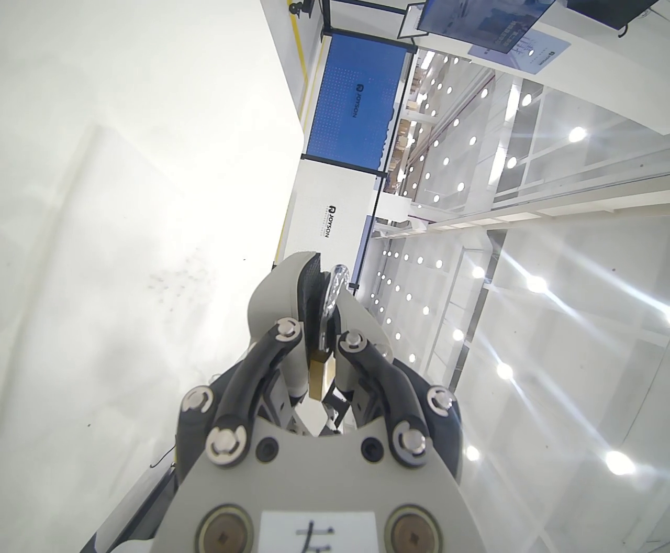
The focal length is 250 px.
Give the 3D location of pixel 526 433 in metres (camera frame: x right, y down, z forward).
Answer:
(2.903, 2.268, 3.390)

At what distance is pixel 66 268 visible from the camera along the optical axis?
143mm

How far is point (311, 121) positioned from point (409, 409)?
3.207 m

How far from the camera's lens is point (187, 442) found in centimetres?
6.3

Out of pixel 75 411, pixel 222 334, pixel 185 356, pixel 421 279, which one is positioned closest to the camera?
pixel 75 411

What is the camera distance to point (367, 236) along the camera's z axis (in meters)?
2.901

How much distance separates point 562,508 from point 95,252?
5.108m

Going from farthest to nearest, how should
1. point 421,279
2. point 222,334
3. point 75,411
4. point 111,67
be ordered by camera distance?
point 421,279 → point 222,334 → point 75,411 → point 111,67

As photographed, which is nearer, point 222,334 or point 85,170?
point 85,170

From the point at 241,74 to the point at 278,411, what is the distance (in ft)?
1.106

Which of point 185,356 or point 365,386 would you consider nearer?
point 365,386

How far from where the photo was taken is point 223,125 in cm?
26.7

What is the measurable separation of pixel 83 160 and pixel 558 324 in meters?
4.716

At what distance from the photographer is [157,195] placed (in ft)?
0.664

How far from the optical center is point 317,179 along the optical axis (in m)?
2.822

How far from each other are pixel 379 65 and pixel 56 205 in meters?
3.402

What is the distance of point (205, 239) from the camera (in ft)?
0.970

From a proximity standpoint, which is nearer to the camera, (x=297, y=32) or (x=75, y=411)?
(x=75, y=411)

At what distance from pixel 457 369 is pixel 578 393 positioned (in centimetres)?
188.3

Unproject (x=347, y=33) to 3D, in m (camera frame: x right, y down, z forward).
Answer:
(0.232, -2.628, 2.565)

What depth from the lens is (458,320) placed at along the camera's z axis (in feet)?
15.798

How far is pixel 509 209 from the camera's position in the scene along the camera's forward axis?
3.822 m

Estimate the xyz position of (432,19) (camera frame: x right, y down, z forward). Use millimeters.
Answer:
(790, -1913, 1710)
